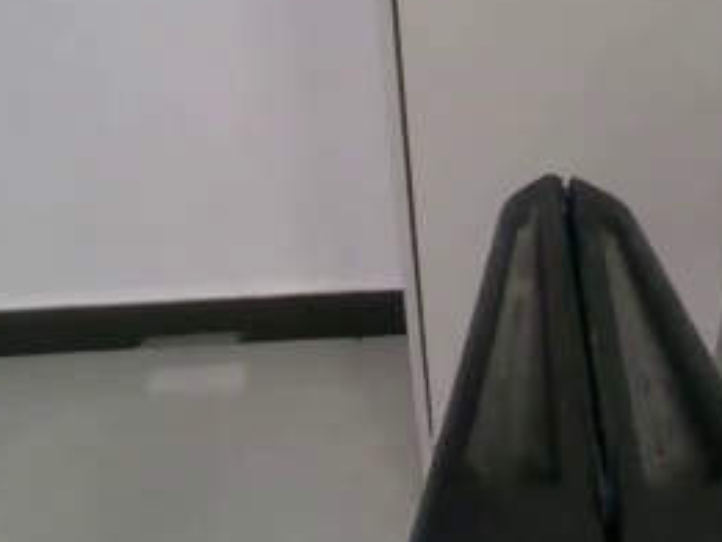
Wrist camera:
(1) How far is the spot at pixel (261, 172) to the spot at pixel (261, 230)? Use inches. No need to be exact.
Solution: 4 in
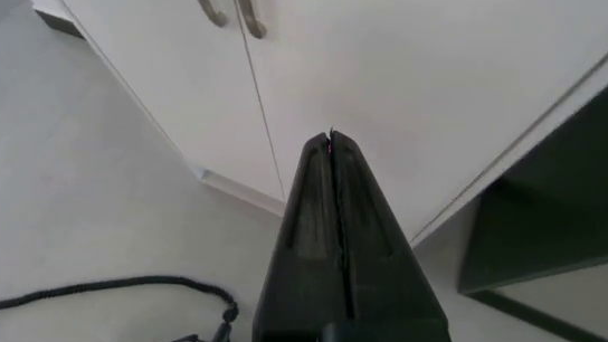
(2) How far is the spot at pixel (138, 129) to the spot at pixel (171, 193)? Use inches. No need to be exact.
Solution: 10 in
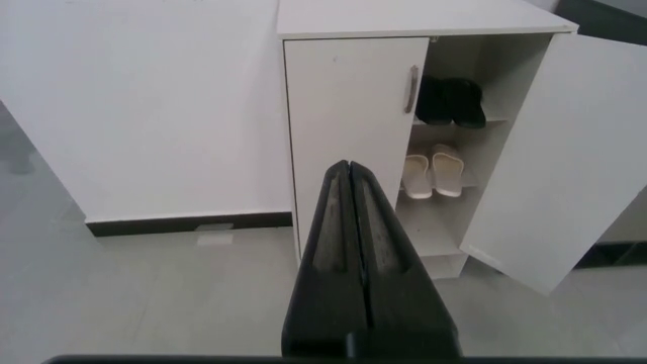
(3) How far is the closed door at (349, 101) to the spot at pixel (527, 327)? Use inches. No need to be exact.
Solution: 39 in
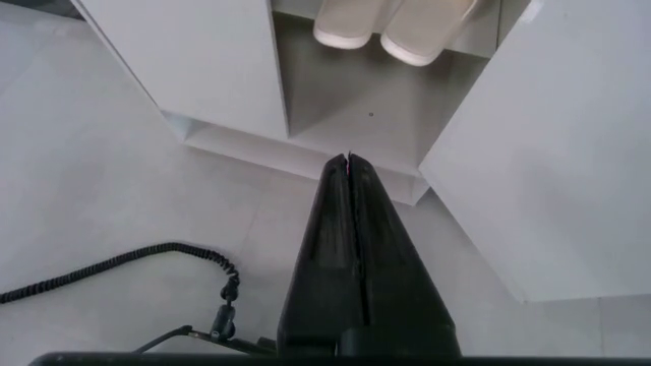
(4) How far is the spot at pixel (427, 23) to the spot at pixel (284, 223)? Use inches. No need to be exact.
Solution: 20 in
